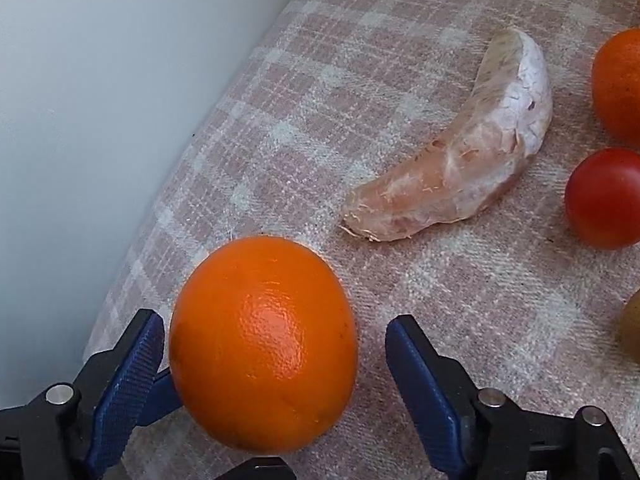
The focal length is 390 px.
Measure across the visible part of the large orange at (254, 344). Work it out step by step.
Real size ~ 5.9 cm
Endpoints: (168, 344), (358, 344)
Size in the image = 358 - 168 = 190 px
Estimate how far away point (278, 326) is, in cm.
10.3
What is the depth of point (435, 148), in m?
0.121
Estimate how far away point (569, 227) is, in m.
0.100
